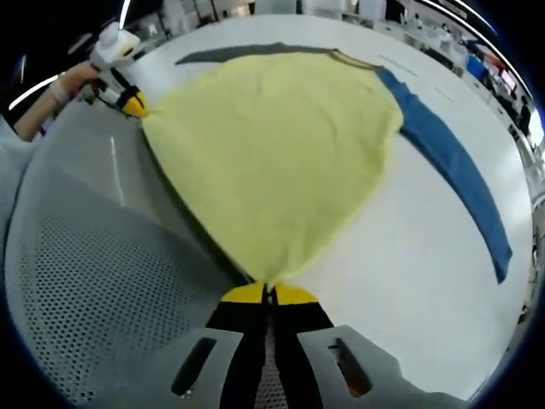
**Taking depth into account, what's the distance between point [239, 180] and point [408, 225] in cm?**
It comes to 16.4 centimetres.

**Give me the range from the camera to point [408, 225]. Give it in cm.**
Approximately 13.2 centimetres.

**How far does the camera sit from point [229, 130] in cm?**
Maybe 20.0 centimetres.

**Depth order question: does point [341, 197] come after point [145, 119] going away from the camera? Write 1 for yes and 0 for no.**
0

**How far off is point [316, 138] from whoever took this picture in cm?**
I'd estimate 18.1 centimetres.

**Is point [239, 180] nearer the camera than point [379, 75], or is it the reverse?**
Point [239, 180] is nearer the lens.

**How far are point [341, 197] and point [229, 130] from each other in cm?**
Close to 14.7 centimetres.

